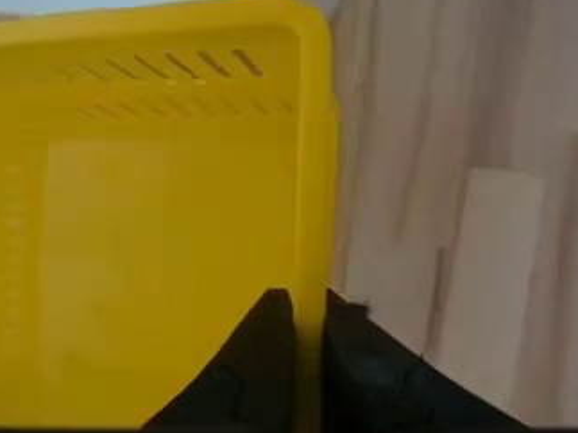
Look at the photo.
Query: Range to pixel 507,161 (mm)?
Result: 343 mm.
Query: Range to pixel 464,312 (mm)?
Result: 359 mm.
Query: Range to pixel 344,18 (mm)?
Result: 353 mm.
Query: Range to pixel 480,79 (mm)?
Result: 340 mm.
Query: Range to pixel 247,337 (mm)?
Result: 82 mm.
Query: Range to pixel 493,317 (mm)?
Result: 356 mm.
